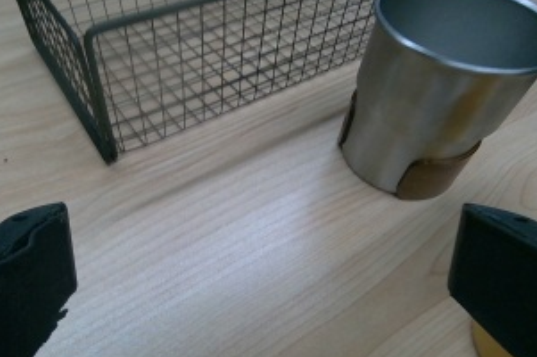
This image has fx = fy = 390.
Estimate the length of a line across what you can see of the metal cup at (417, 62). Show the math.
True size ≈ 7.2 cm
Opposite edges: (374, 24), (493, 129)
Apparent size = sqrt((493 - 374)^2 + (129 - 24)^2) = 159 px
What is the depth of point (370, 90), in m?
0.183
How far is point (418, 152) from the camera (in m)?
0.186
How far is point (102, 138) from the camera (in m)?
0.204
